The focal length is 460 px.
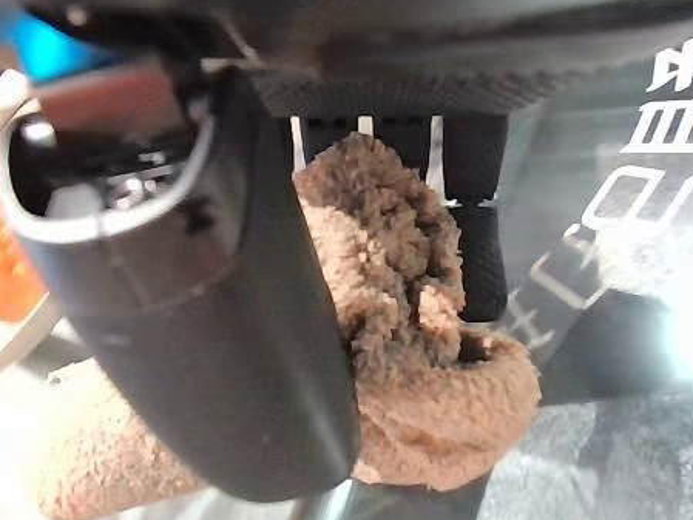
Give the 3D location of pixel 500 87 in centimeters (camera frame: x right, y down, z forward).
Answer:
(2.5, -2.8, 7.3)

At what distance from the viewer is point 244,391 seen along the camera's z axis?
63 millimetres

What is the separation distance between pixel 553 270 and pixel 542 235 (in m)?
0.016

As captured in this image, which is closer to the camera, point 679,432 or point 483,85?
point 483,85

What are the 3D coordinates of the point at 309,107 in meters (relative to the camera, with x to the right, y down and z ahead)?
(-0.006, -0.027, 0.080)

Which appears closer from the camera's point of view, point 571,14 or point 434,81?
point 571,14

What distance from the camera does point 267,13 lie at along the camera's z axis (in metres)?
0.048

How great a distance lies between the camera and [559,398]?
0.126 metres

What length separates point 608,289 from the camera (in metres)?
0.133

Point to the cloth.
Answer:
(405, 324)

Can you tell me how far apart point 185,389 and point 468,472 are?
6.2cm

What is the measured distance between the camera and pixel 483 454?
0.092 m

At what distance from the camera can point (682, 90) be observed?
0.159 meters

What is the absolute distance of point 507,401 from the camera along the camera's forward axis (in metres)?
0.089

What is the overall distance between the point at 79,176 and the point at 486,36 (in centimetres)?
4.9

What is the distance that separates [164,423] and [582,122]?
0.183 metres

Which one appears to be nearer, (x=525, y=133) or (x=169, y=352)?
(x=169, y=352)

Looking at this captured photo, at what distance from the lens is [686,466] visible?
0.102 m
